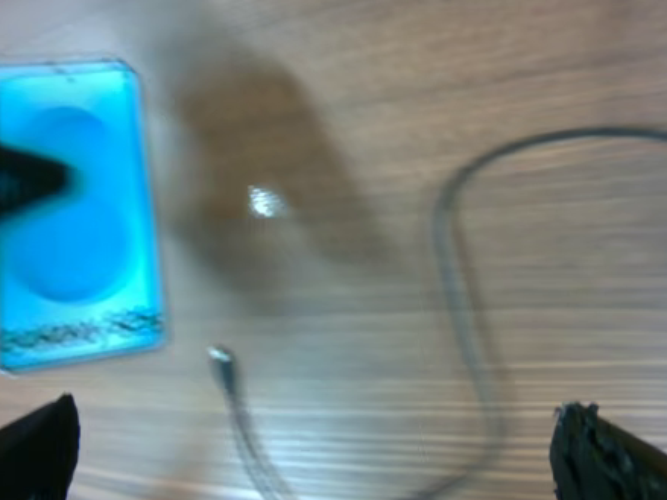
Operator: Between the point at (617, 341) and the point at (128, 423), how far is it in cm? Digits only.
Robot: 37.0
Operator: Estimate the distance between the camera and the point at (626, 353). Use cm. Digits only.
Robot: 29.4
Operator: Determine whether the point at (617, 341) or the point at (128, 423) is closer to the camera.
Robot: point at (617, 341)
